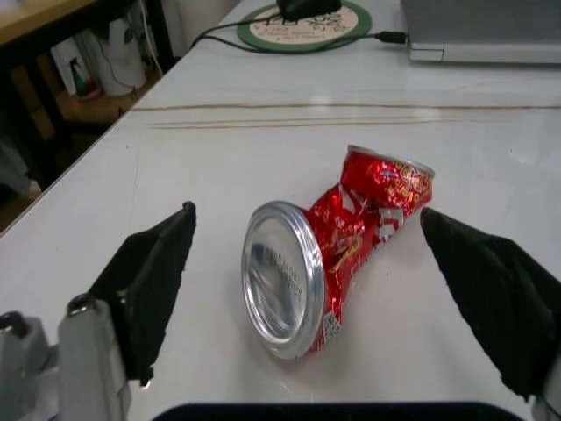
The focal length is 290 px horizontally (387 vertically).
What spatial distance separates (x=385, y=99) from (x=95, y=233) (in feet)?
0.908

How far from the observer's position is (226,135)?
0.274 meters

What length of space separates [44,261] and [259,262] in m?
0.160

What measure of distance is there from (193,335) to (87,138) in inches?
81.45

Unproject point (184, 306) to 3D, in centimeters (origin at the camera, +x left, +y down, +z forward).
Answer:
(5.5, 4.2, 16.7)

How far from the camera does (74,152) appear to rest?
172.2 cm

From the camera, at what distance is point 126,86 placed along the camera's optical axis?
2168mm

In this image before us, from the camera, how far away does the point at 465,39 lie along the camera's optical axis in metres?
0.321

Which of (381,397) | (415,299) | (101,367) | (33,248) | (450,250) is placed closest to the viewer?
(101,367)

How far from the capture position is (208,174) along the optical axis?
0.239 metres

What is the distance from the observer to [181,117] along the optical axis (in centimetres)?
30.0

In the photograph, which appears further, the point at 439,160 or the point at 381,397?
the point at 439,160

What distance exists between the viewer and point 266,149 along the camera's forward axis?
25.5 centimetres

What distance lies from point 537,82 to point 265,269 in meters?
0.330

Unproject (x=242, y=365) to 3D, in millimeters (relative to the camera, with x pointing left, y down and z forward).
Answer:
(18, 59, 144)

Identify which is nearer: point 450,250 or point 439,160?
point 450,250

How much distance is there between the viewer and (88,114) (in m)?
2.070

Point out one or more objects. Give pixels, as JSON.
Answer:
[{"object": "crushed red-white can", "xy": [337, 241]}]
